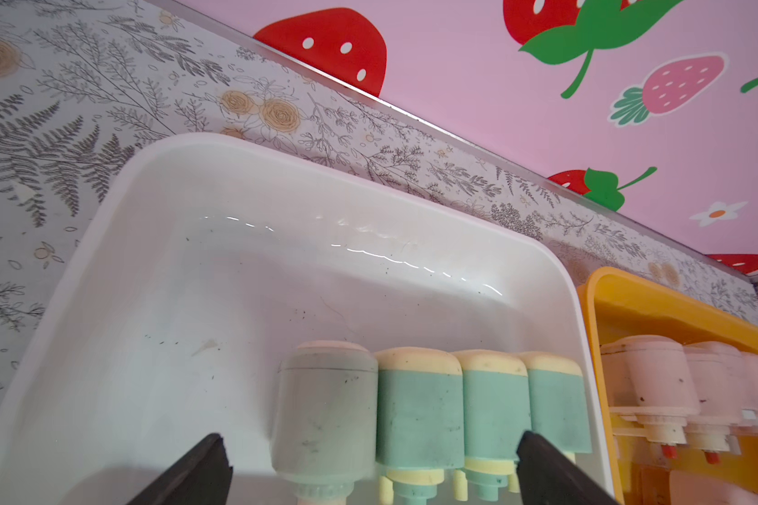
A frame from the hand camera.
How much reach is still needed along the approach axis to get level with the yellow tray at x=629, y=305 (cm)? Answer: Approximately 23.1 cm
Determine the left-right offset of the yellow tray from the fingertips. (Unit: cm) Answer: Right by 29.0 cm
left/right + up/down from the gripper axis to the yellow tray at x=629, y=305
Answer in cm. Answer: Right by 29.0 cm; down by 10.2 cm
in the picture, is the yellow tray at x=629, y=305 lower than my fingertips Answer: No
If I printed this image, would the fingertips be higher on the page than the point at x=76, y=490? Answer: Yes
